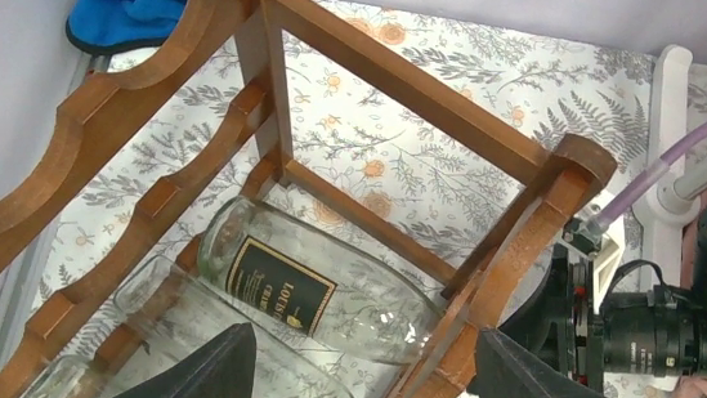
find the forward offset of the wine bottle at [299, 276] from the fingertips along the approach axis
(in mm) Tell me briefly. That'd be 185 mm.
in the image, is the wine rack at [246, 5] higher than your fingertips Yes.
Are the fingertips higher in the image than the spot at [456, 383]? Yes.
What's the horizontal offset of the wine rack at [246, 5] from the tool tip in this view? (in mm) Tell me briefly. 69 mm to the left, approximately.
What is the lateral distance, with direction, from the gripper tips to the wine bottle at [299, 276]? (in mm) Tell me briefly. It's 57 mm to the left.
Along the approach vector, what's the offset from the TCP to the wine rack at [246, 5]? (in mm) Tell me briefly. 219 mm or so.
